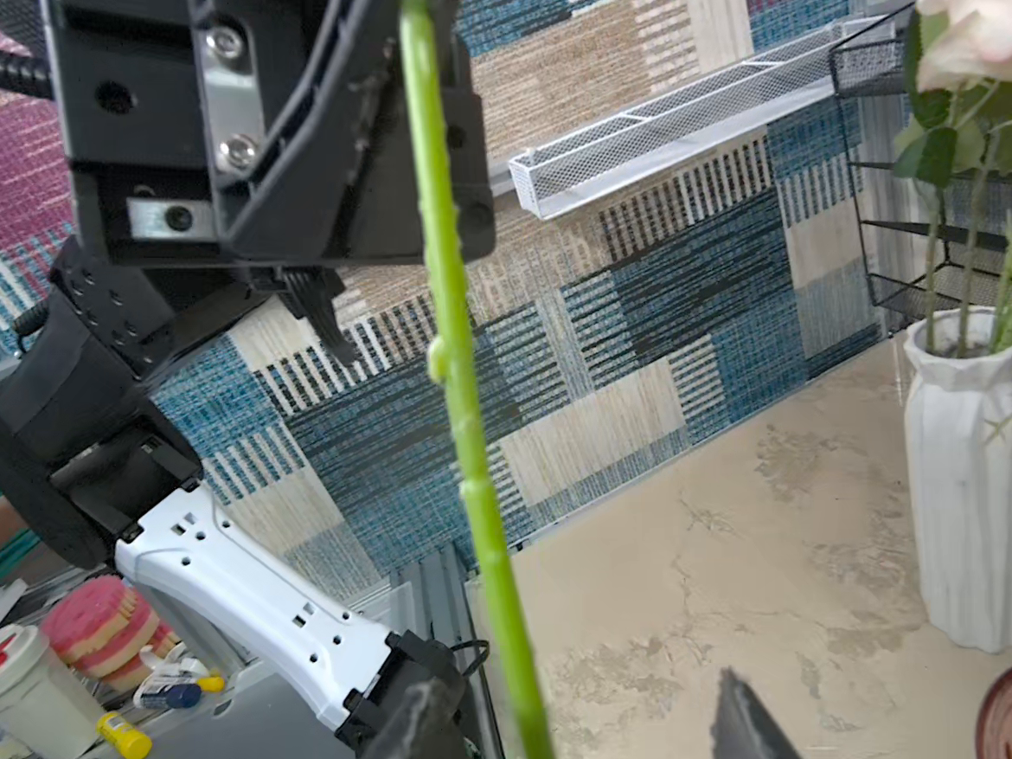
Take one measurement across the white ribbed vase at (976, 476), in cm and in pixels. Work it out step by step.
True size ≈ 24.5 cm
Opposite edges: (968, 309), (986, 652)
Apparent size = √((986 − 968)² + (652 − 309)²) = 343 px
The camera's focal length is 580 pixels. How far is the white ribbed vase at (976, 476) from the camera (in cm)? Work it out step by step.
Distance from the camera = focal length × true size / apparent size = 580 × 24.5 / 343 = 41.4 cm
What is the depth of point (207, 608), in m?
0.395
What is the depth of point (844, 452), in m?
0.676
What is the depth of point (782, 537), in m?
0.605
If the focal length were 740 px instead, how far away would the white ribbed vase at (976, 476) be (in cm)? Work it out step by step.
Distance from the camera = focal length × true size / apparent size = 740 × 24.5 / 343 = 52.9 cm
